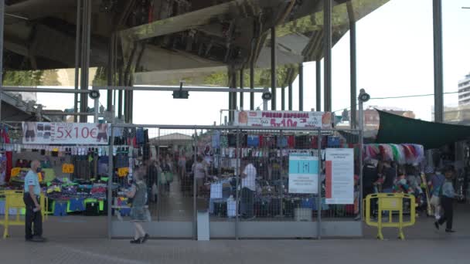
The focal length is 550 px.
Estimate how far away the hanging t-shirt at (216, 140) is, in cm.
1200.0
